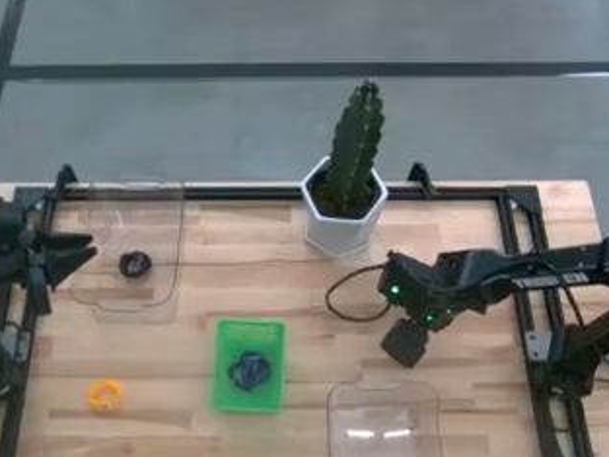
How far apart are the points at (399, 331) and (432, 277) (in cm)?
13.3
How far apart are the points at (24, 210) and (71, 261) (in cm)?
9.5
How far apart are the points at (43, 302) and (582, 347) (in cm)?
72.9
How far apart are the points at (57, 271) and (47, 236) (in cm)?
10.4
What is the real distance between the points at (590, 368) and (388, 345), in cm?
28.7
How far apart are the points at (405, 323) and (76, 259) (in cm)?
52.8
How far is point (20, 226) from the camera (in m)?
0.763
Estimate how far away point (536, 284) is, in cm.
77.4
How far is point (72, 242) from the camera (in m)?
0.856
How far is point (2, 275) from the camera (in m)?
0.785
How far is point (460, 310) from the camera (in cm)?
88.6
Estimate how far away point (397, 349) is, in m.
0.971
